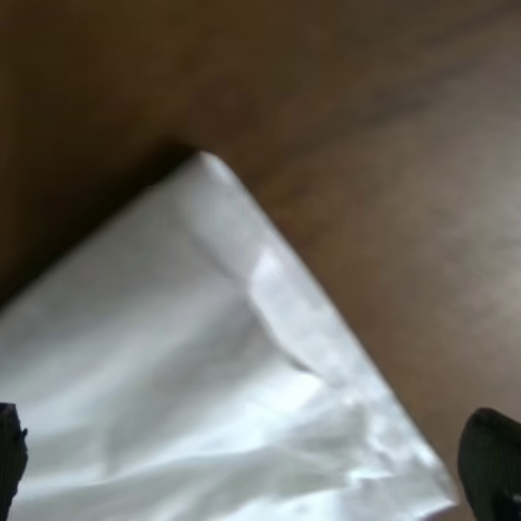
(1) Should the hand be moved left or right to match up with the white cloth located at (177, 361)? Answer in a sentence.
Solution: In this image, the white cloth located at (177, 361) sits on the gripper's left.
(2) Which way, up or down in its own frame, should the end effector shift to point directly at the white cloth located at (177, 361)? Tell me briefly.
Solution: Move the gripper down.
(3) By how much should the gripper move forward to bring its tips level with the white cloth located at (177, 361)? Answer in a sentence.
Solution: The axial distance from the jaws to the white cloth located at (177, 361) is 0.067 metres.
